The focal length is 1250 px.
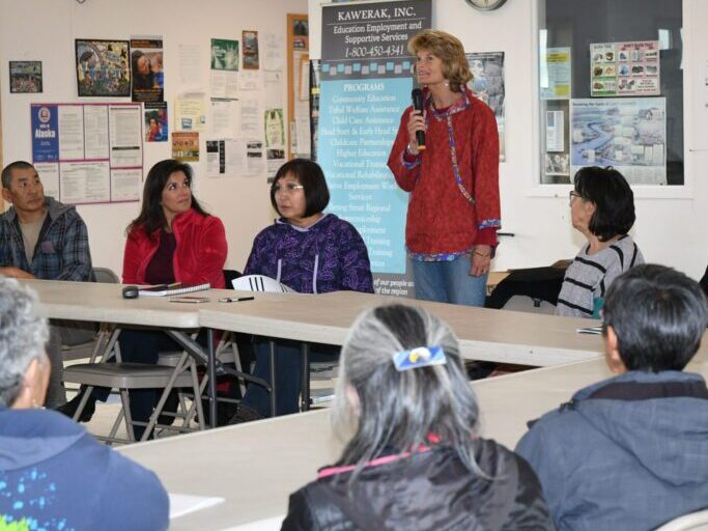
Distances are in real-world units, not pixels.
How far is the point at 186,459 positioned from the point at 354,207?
4.55 meters

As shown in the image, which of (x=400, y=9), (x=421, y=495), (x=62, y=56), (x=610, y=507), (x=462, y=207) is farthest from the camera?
(x=62, y=56)

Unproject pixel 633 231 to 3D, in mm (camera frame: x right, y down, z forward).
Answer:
(1407, -169, 6235)

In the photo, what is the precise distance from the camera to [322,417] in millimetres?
2889

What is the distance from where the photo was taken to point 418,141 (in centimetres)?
537

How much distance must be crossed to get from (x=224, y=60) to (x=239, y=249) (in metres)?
1.50

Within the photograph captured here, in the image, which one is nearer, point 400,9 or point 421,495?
point 421,495

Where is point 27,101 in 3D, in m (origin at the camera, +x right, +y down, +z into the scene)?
(-2.22, -1.12, 8.54)

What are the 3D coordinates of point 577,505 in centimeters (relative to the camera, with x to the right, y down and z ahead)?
(38, 40, 208)

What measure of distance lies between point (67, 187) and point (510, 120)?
362 cm

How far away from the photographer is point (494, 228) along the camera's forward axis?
533cm

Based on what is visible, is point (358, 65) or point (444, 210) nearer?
point (444, 210)

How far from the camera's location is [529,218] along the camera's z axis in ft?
21.3

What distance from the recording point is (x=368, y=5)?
688cm

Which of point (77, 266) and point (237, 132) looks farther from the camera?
point (237, 132)

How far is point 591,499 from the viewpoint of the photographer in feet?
6.78

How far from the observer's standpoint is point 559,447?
208 centimetres

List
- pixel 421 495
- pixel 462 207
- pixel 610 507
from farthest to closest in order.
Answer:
1. pixel 462 207
2. pixel 610 507
3. pixel 421 495

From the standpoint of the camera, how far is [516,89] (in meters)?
6.47

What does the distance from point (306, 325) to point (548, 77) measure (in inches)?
113

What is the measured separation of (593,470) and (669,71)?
435cm

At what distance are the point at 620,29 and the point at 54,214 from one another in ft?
9.49

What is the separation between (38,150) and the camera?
28.2 feet
